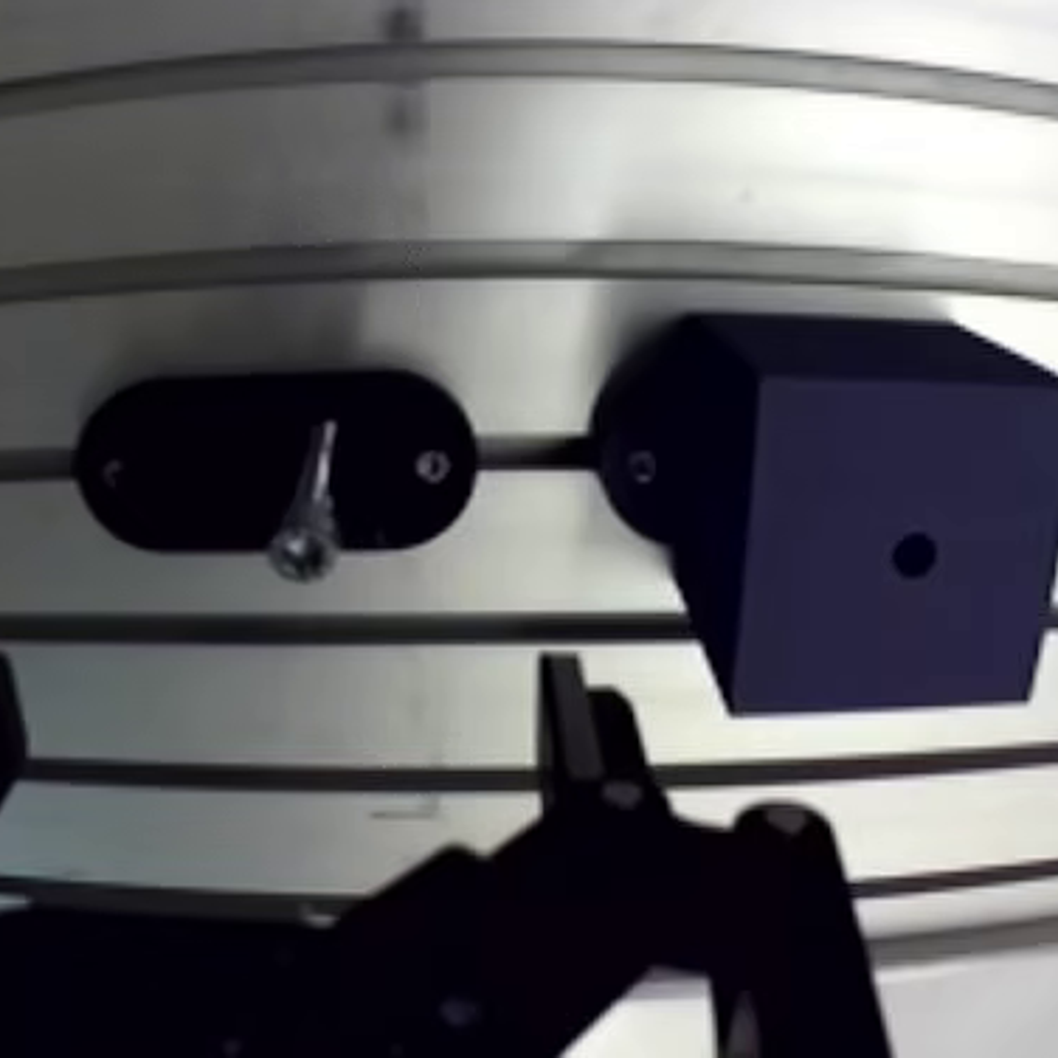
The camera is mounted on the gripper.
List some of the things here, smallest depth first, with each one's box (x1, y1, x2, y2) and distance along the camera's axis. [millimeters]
metal bolt: [267, 419, 340, 582], 234 mm
black oval plate: [70, 371, 478, 552], 264 mm

